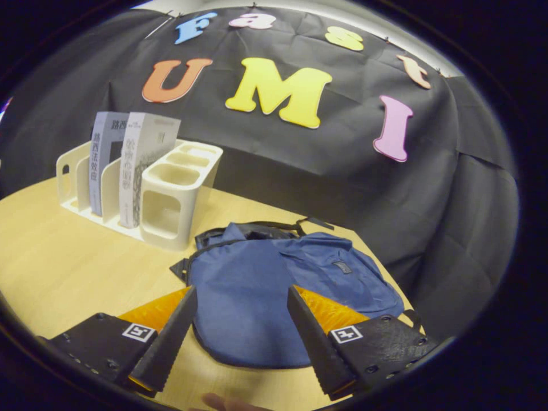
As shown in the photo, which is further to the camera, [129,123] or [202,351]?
[129,123]

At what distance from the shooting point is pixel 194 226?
0.360m

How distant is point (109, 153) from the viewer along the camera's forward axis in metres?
0.257

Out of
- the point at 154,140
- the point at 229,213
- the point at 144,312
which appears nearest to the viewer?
the point at 144,312

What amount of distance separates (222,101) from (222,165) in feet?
1.000

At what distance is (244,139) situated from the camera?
66.6 centimetres

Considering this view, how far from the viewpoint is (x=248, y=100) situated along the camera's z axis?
24.61 inches

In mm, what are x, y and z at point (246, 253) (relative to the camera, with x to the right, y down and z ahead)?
(-44, 88, 298)

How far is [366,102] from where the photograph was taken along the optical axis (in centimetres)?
57.4

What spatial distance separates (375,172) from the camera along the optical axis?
2.139ft

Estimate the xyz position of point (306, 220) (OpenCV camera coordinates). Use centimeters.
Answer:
(12.7, 6.1, 72.5)

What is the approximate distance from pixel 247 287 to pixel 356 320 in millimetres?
174

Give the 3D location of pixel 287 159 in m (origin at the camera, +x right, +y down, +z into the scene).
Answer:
(0.054, -0.192, 0.674)

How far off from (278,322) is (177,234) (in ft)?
0.800

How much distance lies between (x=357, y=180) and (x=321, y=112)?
317 millimetres

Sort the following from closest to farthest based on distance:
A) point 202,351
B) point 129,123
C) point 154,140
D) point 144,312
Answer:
point 144,312, point 202,351, point 129,123, point 154,140

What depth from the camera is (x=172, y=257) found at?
0.968 ft

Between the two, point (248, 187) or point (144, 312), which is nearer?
point (144, 312)

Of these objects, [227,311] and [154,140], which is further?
[154,140]

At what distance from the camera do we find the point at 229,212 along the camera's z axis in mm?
564

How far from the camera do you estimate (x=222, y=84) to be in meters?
0.605

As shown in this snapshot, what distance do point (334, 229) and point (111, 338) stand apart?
30.22 inches
